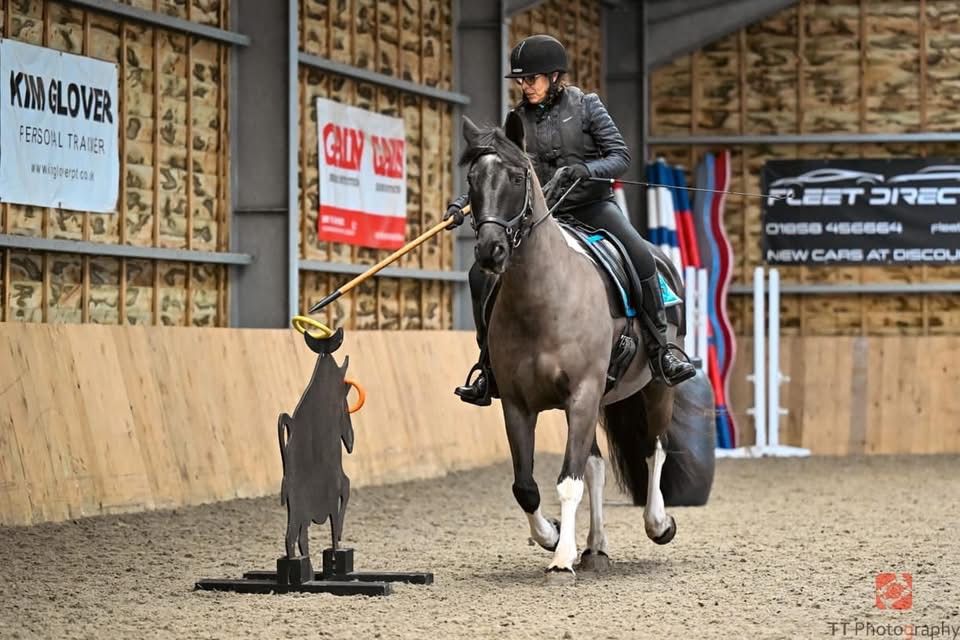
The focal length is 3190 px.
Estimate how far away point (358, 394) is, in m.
13.22
